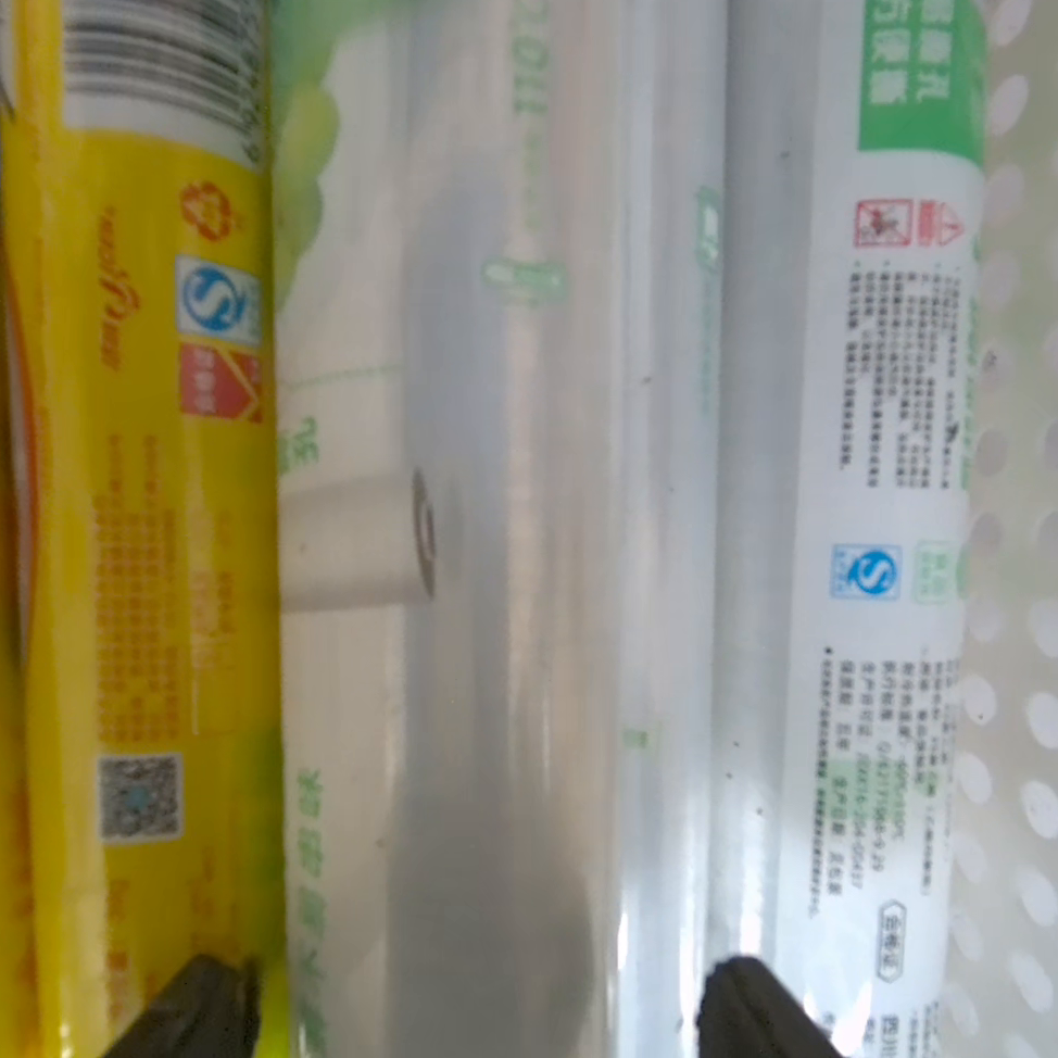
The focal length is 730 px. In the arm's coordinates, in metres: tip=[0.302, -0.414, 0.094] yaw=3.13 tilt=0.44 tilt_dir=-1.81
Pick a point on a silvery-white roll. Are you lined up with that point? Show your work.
Silvery-white roll: at (487, 500)
Spot straight below the gripper: (477, 992)
Offset right in the picture ≈ 0.000 m
Offset up in the picture ≈ 0.060 m
Picture right, in the arm's axes = (cos(yaw), sin(yaw)) = (cos(3.13), sin(3.13)) = (-1.000, 0.012)
Picture up, in the arm's axes = (-sin(yaw), cos(yaw)) = (-0.012, -1.000)
Move = offset right × picture right + offset up × picture up = 0.000 × (-1.000, 0.012) + 0.060 × (-0.012, -1.000) = (-0.001, -0.060) m
Target = tip + move = (0.302, -0.414) + (-0.001, -0.060) = (0.301, -0.474) m
Distance to move = √((-0.001)² + (-0.060)²) = 0.060 m
Lined up (within 0.02 m)? 0.060 ≥ 0.02, so no
